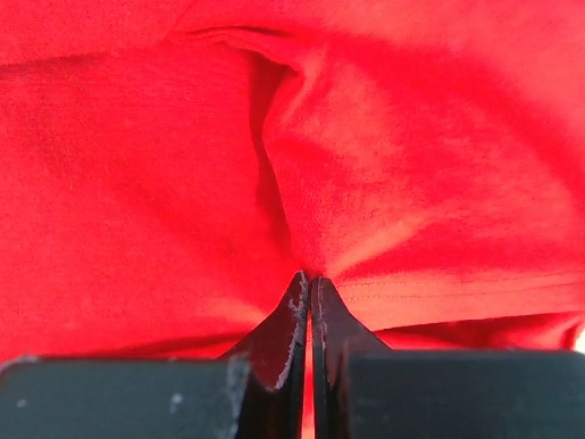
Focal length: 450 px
Question: The red cloth at pixel 446,134: still ahead of the fingertips after they advance 1 in in the direction they face?
1: No
2: Yes
Answer: 2

Question: What lateral offset separates the red cloth at pixel 446,134 from the gripper's fingertips?
1: right 1.9 in
2: left 1.9 in
Answer: 1

